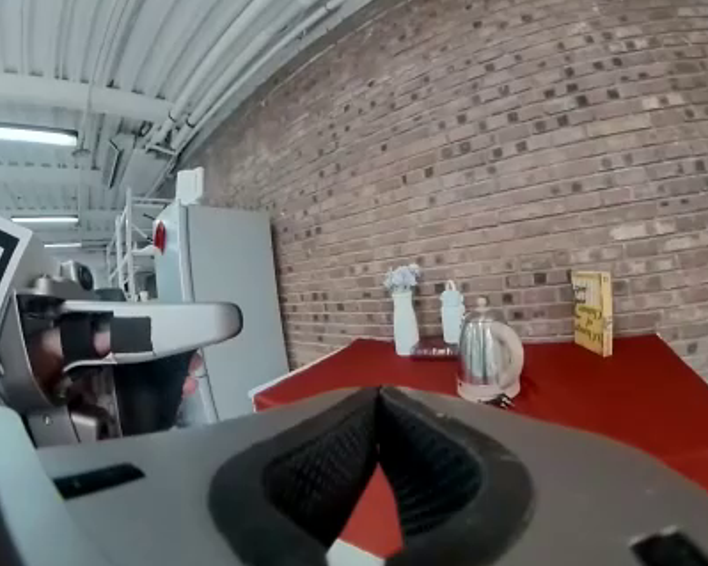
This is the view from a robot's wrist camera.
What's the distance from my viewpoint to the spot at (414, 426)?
87 millimeters.
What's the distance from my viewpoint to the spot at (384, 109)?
1050 millimeters.
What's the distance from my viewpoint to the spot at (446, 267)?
988 millimeters.
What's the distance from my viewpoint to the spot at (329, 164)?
1279 millimeters.
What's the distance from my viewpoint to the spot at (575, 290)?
686 millimeters.
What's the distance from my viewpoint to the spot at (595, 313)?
595 millimeters.
